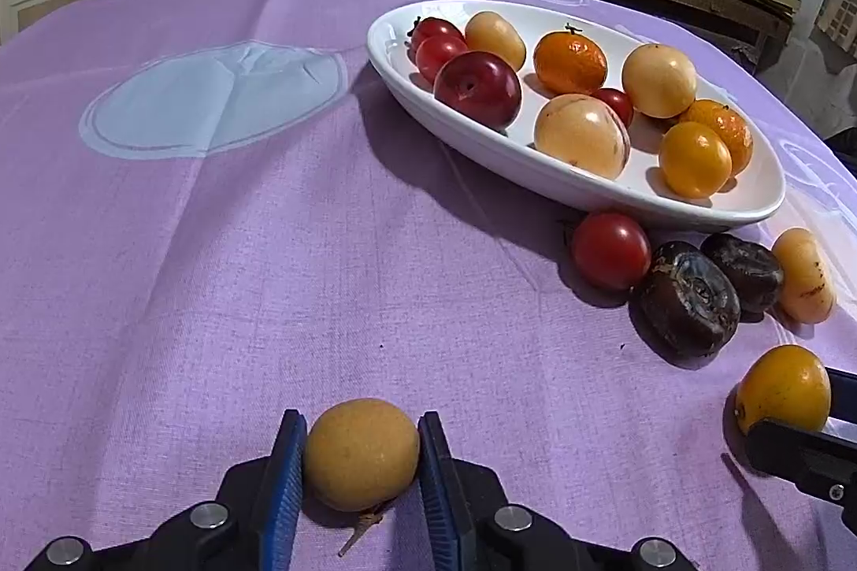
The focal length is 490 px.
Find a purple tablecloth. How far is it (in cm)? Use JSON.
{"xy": [123, 279], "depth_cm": 16.7}
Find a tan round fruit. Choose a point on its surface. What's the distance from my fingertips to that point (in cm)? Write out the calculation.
Where the fingertips would meet: pixel (362, 429), depth ≈ 13.1 cm
Tan round fruit: pixel (360, 454), depth ≈ 10.6 cm
Ahead = object depth − fingertip depth = 10.6 − 13.1 = -2.5 cm
Right of the fingertips ≈ 0.0 cm
Down from the fingertips ≈ -0.1 cm
Total distance = √(ahead² + right² + down²) = √((-2.5)² + 0.0² + (-0.1)²) = 2.5 cm
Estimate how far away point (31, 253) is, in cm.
17.5
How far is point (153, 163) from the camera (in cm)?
21.7
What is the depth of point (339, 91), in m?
0.266
